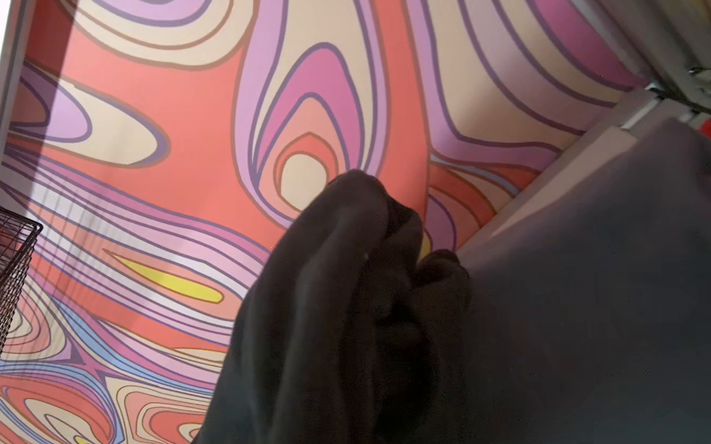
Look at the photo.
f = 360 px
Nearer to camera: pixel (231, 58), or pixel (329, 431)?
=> Pixel (329, 431)
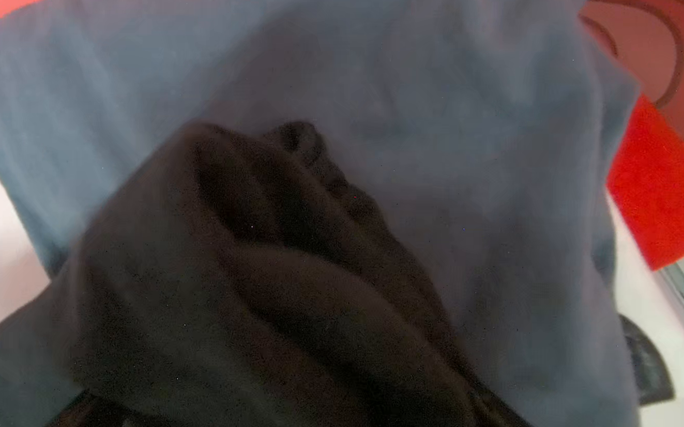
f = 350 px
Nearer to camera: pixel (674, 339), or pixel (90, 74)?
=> Pixel (90, 74)
